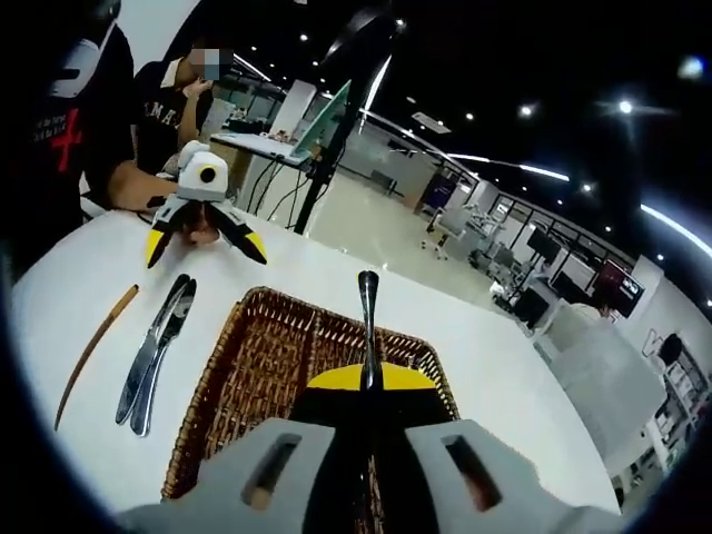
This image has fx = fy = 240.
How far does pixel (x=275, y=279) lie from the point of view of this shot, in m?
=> The depth is 0.36 m.
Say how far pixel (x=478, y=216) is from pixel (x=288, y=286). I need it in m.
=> ~5.11 m
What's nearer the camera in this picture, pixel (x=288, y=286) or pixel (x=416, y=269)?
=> Pixel (x=288, y=286) is closest.
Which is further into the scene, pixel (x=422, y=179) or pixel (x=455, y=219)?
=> Pixel (x=422, y=179) is the more distant one.
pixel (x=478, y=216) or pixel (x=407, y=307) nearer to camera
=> Pixel (x=407, y=307), it seems.
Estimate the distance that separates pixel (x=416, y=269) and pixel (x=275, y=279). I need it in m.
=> About 2.74 m apart.
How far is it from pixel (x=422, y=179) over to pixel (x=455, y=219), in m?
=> I get 1.64 m.
